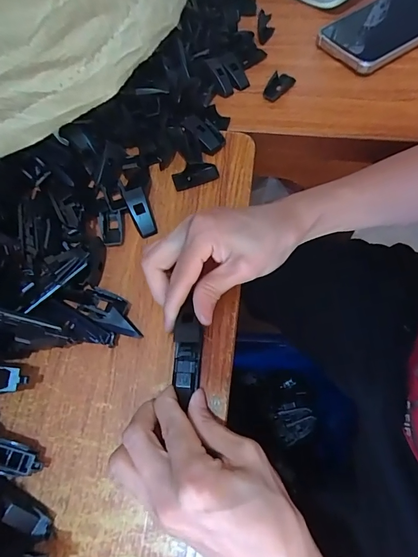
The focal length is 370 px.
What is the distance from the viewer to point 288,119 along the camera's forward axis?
37.9cm

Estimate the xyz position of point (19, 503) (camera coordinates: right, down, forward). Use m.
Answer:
(-0.118, 0.140, 0.230)

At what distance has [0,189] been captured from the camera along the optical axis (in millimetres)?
310

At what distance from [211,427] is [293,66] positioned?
388 millimetres

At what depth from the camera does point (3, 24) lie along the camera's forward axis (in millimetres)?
248

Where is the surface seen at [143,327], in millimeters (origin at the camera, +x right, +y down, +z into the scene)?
(-51, 38, 288)

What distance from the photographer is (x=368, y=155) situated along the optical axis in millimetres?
384

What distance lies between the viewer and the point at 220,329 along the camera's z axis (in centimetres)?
28.5

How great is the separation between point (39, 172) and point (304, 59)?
0.314 m

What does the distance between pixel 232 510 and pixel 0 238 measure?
246 millimetres

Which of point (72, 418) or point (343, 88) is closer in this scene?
point (72, 418)

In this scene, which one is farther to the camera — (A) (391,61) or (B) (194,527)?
(A) (391,61)

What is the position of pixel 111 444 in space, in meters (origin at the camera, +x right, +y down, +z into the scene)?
(-0.067, 0.114, 0.253)

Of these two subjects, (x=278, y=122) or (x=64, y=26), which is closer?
(x=64, y=26)

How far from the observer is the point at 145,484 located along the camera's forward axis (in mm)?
201

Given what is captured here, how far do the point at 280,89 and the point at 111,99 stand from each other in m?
0.184

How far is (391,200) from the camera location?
29.5cm

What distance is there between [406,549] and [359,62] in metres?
0.468

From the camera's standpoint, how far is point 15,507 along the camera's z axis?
22.5cm

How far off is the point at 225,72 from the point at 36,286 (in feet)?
0.957

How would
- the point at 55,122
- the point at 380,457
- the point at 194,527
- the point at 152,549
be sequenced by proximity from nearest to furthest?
the point at 194,527, the point at 152,549, the point at 55,122, the point at 380,457

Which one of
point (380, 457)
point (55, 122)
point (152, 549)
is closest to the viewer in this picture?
point (152, 549)

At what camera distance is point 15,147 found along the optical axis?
0.311 metres
